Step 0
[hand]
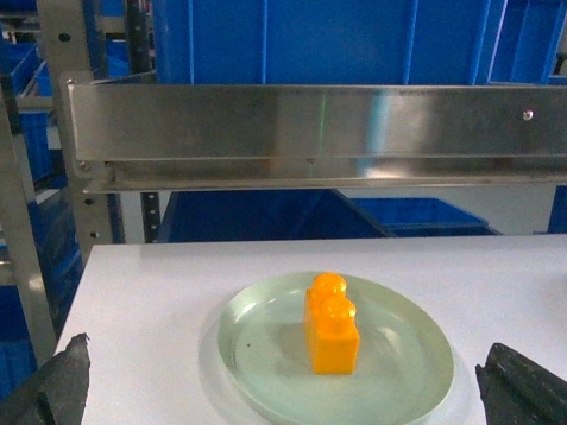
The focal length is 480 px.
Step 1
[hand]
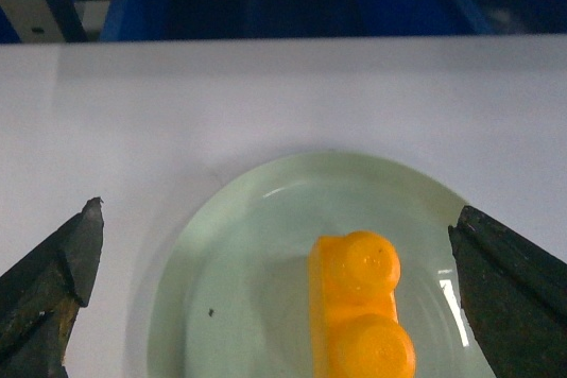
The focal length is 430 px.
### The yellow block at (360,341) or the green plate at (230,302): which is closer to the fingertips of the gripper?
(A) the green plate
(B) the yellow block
B

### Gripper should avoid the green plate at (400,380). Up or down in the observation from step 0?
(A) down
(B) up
B

